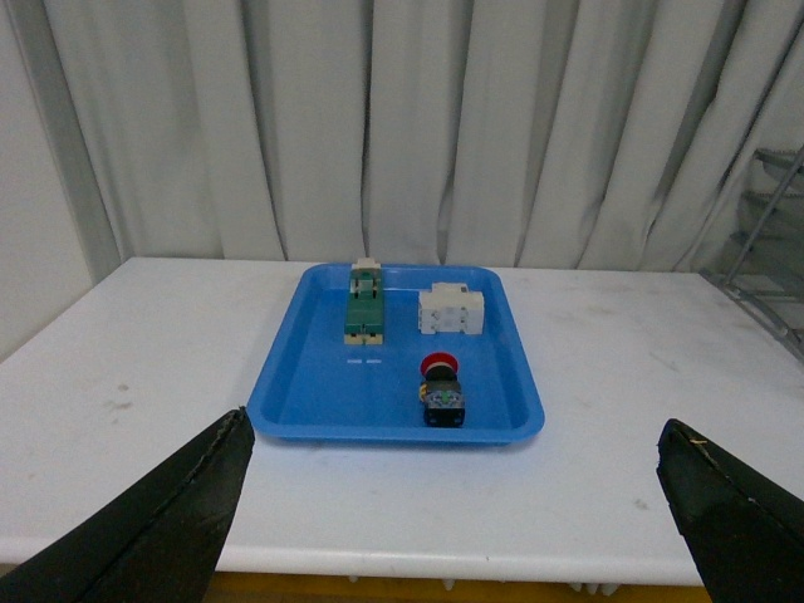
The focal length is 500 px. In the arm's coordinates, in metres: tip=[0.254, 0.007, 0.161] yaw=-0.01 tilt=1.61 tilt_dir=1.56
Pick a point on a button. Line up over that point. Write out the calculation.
Button: at (440, 391)
Spot straight below the gripper: below the image
Gap right in the image ≈ 0.032 m
Gap up in the image ≈ 0.289 m
Image right, in the arm's axes = (cos(yaw), sin(yaw)) = (cos(-0.01), sin(-0.01)) = (1.000, -0.010)
Image up, in the arm's axes = (-sin(yaw), cos(yaw)) = (0.010, 1.000)
Move = gap right · image right + gap up · image up = 0.032 · (1.000, -0.010) + 0.289 · (0.010, 1.000) = (0.035, 0.289) m
Goal = tip + move = (0.254, 0.007) + (0.035, 0.289) = (0.289, 0.296) m
Length of the move = √(0.035² + 0.289²) = 0.291 m
Lined up to begin with (within 0.02 m)? 0.291 ≥ 0.02, so no
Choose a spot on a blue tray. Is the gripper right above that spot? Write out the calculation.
Blue tray: at (303, 396)
Spot straight below the gripper: below the image
Gap right in the image ≈ -0.101 m
Gap up in the image ≈ 0.327 m
Image right, in the arm's axes = (cos(yaw), sin(yaw)) = (cos(-0.01), sin(-0.01)) = (1.000, -0.010)
Image up, in the arm's axes = (-sin(yaw), cos(yaw)) = (0.010, 1.000)
Move = gap right · image right + gap up · image up = -0.101 · (1.000, -0.010) + 0.327 · (0.010, 1.000) = (-0.098, 0.328) m
Goal = tip + move = (0.254, 0.007) + (-0.098, 0.328) = (0.156, 0.335) m
Length of the move = √((-0.098)² + 0.328²) = 0.342 m
Lined up (within 0.02 m)? 0.342 ≥ 0.02, so no
